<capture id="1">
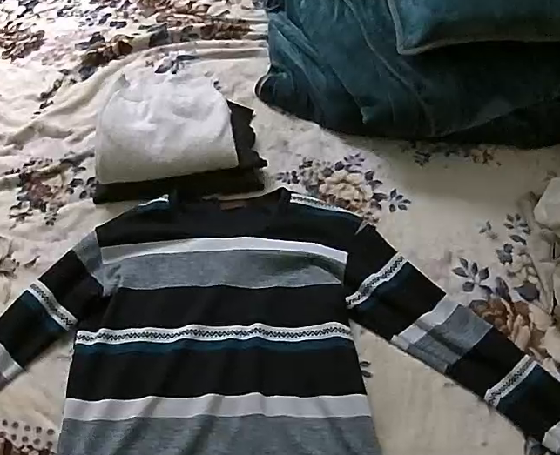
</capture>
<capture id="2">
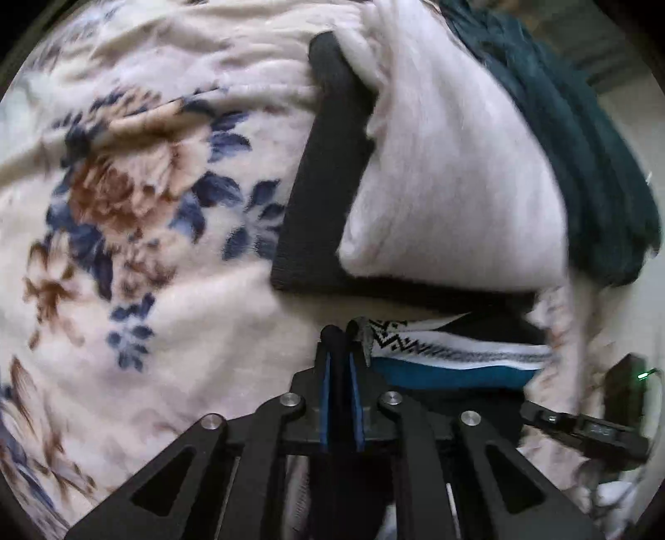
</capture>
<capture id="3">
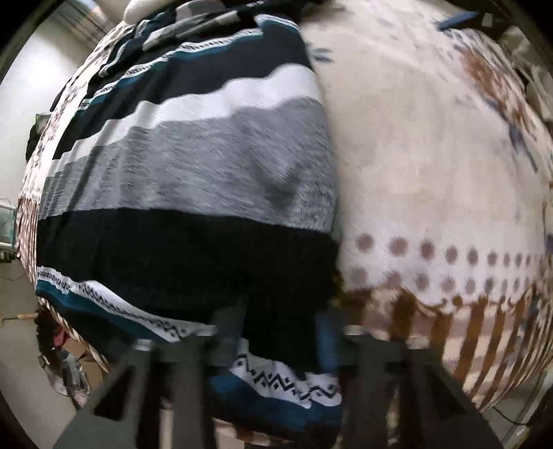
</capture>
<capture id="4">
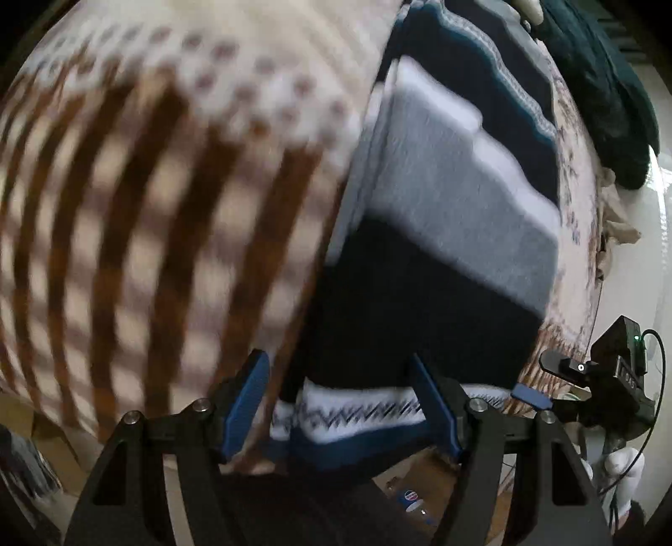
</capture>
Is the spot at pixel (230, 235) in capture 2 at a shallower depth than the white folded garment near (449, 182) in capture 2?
No
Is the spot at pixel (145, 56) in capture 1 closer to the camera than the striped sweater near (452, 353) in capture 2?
No
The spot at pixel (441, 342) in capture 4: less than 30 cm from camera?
Yes
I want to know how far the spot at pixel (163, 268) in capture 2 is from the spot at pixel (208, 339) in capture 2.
Roughly 4.4 cm
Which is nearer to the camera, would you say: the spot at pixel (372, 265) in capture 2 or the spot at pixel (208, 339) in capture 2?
The spot at pixel (372, 265) in capture 2
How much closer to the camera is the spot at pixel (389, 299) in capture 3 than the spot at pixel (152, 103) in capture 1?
93.4 cm
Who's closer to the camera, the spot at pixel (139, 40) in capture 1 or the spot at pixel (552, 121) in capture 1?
The spot at pixel (552, 121) in capture 1
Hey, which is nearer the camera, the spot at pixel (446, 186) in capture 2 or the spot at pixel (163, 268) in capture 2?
The spot at pixel (446, 186) in capture 2
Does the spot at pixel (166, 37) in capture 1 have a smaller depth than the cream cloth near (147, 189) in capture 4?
No
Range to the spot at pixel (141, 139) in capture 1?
Roughly 104.1 cm
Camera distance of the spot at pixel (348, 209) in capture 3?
Roughly 20.5 cm
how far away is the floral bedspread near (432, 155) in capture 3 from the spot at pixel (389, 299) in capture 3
Roughly 17.8 cm
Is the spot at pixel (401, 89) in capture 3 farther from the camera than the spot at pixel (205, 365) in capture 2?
Yes
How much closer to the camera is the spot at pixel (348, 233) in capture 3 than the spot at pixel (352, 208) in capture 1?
85.8 cm
